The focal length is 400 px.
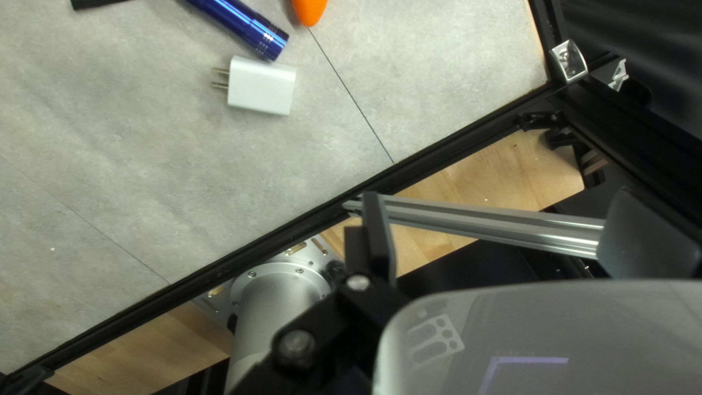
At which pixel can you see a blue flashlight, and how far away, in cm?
[241,25], 30.4 cm

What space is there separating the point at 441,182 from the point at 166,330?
1.308ft

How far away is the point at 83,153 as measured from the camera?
374mm

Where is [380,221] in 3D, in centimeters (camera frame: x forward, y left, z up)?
(12.5, -0.9, -0.8)

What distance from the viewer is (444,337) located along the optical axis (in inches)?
2.88

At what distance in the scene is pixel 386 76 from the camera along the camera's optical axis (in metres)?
0.354

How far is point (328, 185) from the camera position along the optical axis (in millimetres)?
414

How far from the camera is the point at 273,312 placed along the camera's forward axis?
16.45 inches

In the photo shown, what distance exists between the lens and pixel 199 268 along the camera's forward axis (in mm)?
465

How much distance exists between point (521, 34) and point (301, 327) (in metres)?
0.337

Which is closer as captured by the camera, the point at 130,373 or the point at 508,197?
the point at 508,197

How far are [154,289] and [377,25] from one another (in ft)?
1.278

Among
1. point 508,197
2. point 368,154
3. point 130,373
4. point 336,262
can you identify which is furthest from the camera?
point 130,373

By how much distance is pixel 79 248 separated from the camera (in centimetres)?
43.6

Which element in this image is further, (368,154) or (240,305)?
(240,305)

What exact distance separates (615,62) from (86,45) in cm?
43.9

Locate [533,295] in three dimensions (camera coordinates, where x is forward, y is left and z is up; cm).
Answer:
(8.0, -3.7, -2.0)

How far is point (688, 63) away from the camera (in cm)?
35.0

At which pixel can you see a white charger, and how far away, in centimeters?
[261, 86], 32.5 centimeters
